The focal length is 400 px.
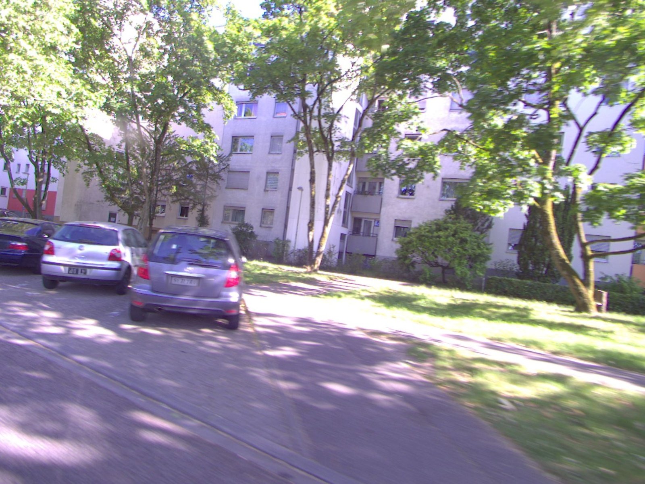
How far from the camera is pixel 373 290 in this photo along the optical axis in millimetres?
14348

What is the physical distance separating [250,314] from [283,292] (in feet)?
12.2

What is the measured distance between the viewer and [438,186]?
2580 centimetres

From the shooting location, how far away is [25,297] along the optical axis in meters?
6.95

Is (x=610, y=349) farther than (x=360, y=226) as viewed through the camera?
No

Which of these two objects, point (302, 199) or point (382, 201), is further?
point (382, 201)

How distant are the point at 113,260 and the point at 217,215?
2496 centimetres

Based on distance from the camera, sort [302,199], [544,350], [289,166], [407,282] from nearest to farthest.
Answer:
[544,350] → [407,282] → [302,199] → [289,166]

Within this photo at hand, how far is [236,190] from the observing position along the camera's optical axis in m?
31.9

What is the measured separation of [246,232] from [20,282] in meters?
17.1

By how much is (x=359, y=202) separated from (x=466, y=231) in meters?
8.74

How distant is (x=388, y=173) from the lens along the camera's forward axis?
13955mm

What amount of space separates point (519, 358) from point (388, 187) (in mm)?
21255

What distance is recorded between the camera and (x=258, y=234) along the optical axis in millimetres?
30819

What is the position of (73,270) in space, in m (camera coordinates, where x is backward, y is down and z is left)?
(-7.75, 0.54, 4.98)

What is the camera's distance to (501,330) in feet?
29.6

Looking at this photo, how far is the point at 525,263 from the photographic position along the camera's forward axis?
65.2 ft

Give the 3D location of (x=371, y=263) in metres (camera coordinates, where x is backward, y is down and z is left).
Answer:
(-24.87, 1.27, -3.04)

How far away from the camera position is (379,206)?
89.2 feet

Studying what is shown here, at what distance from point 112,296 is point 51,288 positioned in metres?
1.27

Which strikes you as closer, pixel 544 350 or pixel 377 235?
pixel 544 350

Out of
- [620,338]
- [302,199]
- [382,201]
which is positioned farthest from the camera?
[382,201]

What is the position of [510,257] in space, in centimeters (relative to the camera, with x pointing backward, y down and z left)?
(-2385, 85, -1103)
